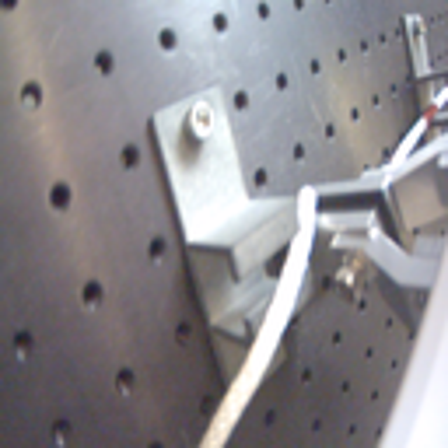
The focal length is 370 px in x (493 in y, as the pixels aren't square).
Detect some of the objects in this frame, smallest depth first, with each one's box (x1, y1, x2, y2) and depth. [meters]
1. silver metal bracket: [154, 88, 298, 382], 0.108 m
2. silver metal screw: [186, 102, 214, 144], 0.121 m
3. white cable: [388, 88, 448, 168], 0.199 m
4. silver metal bracket: [402, 14, 448, 140], 0.226 m

